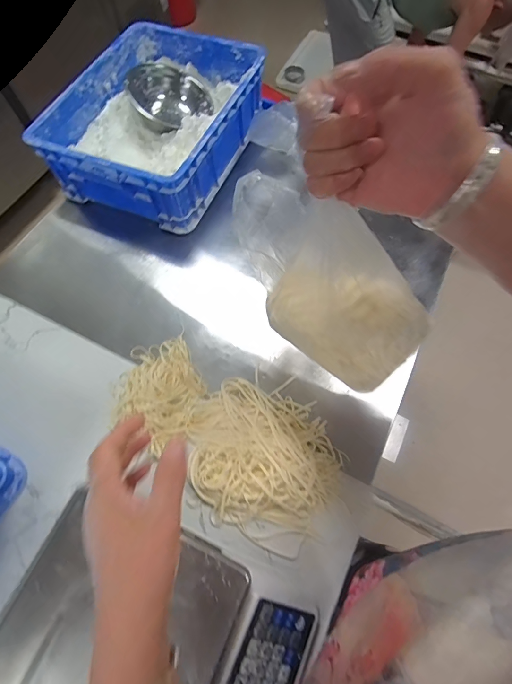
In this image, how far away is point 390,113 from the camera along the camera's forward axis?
20.9 cm

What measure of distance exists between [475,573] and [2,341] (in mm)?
708

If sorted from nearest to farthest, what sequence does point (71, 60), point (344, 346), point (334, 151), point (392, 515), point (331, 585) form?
point (334, 151)
point (344, 346)
point (331, 585)
point (392, 515)
point (71, 60)

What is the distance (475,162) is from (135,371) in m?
0.496

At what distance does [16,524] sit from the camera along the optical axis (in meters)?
0.483

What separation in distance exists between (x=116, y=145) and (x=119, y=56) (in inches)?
8.49

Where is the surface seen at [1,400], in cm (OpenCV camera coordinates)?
(-40.9, 9.4, 54.8)

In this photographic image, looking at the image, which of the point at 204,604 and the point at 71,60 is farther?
the point at 71,60

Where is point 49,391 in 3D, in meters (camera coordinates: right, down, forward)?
(-0.339, 0.081, 0.559)

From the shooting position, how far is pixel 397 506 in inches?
48.22

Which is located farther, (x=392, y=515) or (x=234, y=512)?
(x=392, y=515)

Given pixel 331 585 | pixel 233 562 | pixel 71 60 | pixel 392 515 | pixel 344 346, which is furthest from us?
pixel 71 60

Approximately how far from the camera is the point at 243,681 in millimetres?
357

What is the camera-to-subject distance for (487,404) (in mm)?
1248

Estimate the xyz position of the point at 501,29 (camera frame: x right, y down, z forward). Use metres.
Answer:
(1.059, -1.346, 1.471)

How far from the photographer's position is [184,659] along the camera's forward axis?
1.108 feet

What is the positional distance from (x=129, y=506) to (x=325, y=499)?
32.7cm

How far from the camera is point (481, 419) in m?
1.276

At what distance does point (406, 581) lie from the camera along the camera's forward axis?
262 mm

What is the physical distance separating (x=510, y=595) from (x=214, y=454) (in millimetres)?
369

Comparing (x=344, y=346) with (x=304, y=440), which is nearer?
(x=344, y=346)

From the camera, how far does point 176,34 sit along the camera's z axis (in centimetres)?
77.2

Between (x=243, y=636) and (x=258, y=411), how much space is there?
0.264 metres
